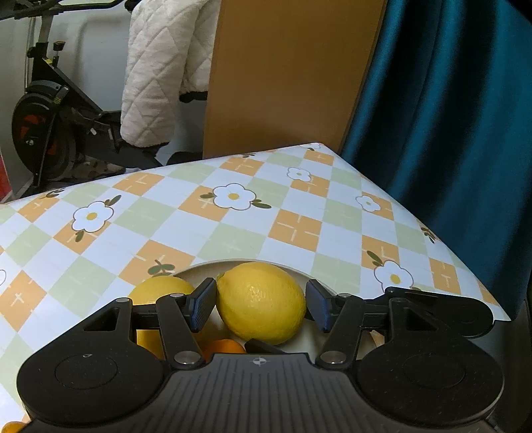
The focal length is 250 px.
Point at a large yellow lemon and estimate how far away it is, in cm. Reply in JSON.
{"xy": [261, 301], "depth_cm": 14.1}
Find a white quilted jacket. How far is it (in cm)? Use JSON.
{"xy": [160, 67], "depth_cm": 47.7}
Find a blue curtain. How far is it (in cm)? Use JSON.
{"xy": [449, 117], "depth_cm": 32.5}
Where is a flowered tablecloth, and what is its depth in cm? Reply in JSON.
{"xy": [233, 216], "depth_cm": 28.4}
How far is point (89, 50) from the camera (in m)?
0.730
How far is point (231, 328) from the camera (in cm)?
14.9
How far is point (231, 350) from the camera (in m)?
0.133
